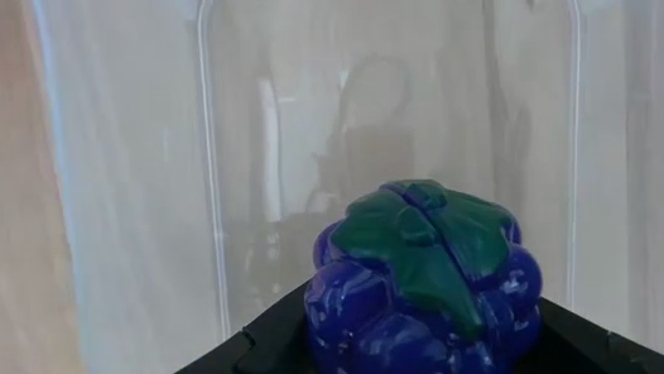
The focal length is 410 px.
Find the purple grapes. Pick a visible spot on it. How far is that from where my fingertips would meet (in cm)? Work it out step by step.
Where the fingertips would meet: at (418, 302), depth ≈ 11.0 cm
Purple grapes: at (415, 310), depth ≈ 6.7 cm
Forward = object depth - fingertip depth = 6.7 - 11.0 = -4.3 cm
Right of the fingertips ≈ -0.4 cm
Down from the fingertips ≈ -0.6 cm
Straight-line distance = √(forward² + right² + down²) = √((-4.3)² + (-0.4)² + (-0.6)²) = 4.4 cm
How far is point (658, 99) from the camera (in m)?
0.136
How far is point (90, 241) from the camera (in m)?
0.132
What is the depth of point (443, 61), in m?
0.131
